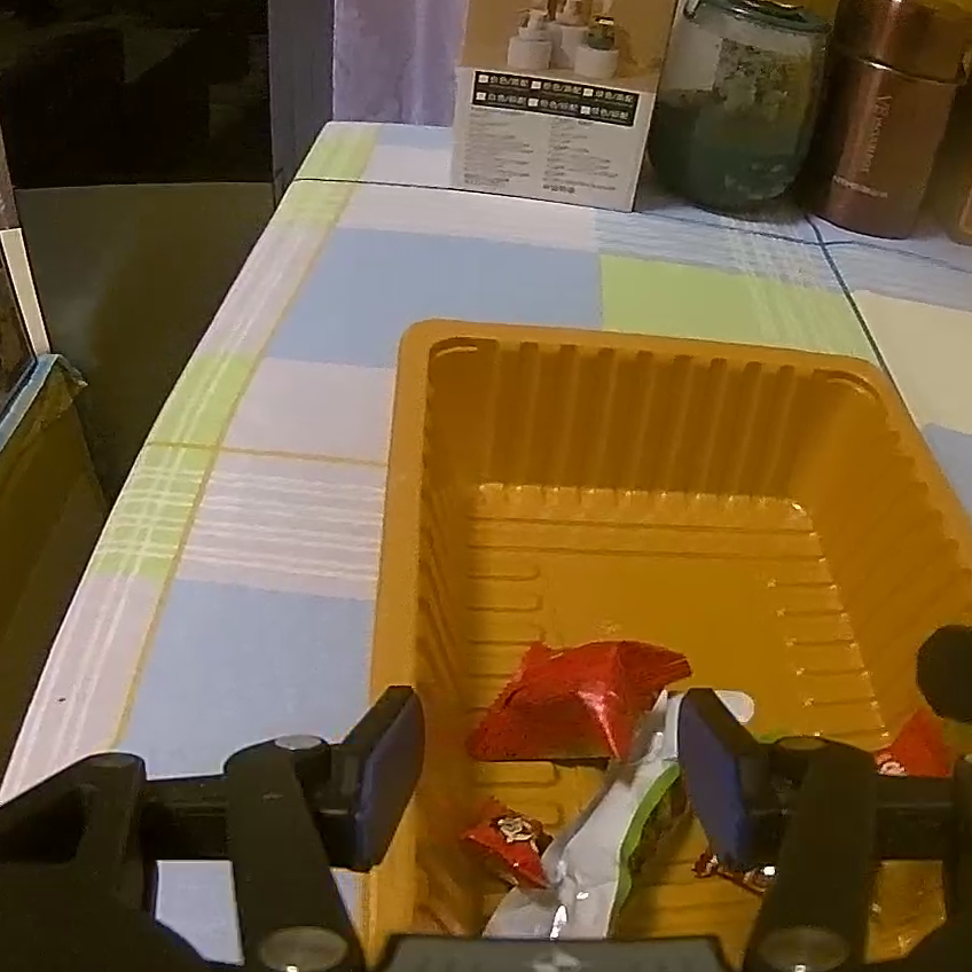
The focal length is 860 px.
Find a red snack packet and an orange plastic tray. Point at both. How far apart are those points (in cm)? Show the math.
Red snack packet: at (573, 700), depth ~ 25.0 cm
Orange plastic tray: at (745, 509), depth ~ 37.7 cm
Gap across the image ~ 9.7 cm
Depth gap = 37.7 - 25.0 = 12.7 cm
Total distance = sqrt(gap across the image**2 + depth gap**2) = sqrt(9.7**2 + 12.7**2) = 16.0 cm
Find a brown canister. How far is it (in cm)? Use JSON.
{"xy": [904, 42], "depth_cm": 52.0}
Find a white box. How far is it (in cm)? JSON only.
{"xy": [566, 28], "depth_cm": 48.8}
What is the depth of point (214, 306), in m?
0.85
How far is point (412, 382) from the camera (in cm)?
30.4
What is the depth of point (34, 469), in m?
0.80
